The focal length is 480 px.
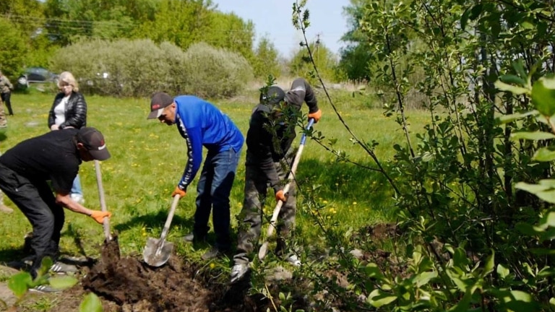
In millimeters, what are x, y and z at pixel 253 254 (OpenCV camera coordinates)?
(-109, 446, 2144)

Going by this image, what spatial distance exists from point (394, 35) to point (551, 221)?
203 cm

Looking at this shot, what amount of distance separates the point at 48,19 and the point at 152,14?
10.3 meters

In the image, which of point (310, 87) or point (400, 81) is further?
point (310, 87)

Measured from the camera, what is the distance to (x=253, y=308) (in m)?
3.86

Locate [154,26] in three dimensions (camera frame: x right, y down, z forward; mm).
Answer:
(-10993, -11563, 43336)

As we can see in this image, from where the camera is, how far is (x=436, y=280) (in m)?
1.16

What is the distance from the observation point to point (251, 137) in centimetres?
455

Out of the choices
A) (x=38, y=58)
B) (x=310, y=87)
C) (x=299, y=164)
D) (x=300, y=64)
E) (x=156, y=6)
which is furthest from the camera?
(x=156, y=6)

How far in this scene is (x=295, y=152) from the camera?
5311 millimetres

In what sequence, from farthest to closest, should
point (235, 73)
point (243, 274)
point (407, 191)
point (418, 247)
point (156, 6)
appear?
point (156, 6)
point (235, 73)
point (243, 274)
point (407, 191)
point (418, 247)

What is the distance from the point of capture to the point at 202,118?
15.8 feet

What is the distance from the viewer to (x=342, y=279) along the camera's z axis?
3.90 m

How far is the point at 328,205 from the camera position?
5.55 meters

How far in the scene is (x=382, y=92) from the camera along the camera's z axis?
249 centimetres

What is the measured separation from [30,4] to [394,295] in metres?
54.3

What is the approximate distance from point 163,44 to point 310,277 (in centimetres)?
2933

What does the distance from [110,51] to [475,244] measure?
30.2 meters

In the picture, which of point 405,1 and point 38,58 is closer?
point 405,1

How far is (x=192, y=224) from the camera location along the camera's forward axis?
5.62 m

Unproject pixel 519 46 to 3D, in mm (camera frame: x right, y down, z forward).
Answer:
(1012, -456, 1993)

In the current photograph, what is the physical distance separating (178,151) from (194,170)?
4860 millimetres

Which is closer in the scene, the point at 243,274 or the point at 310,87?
the point at 243,274
